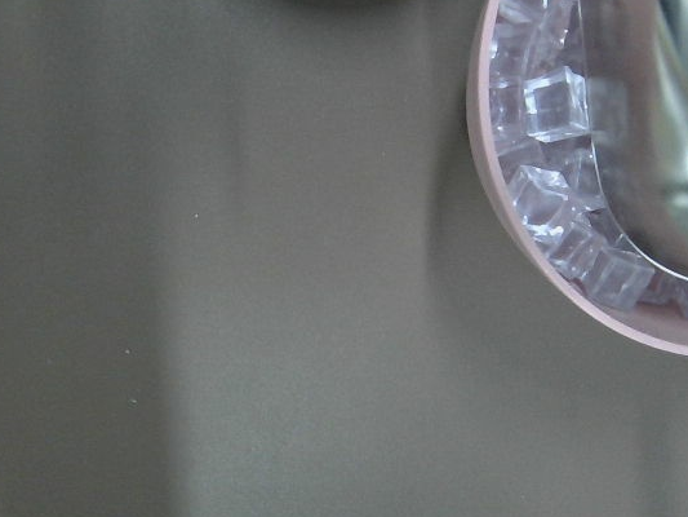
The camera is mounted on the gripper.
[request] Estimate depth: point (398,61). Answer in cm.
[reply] 29.6 centimetres
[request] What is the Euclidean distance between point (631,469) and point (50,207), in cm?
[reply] 33.7 centimetres
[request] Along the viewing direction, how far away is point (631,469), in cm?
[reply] 33.6 centimetres
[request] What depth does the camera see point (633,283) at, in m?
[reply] 0.243 metres
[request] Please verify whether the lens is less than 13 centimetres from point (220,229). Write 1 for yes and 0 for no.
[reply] 0
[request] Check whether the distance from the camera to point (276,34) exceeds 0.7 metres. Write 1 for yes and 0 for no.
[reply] 0
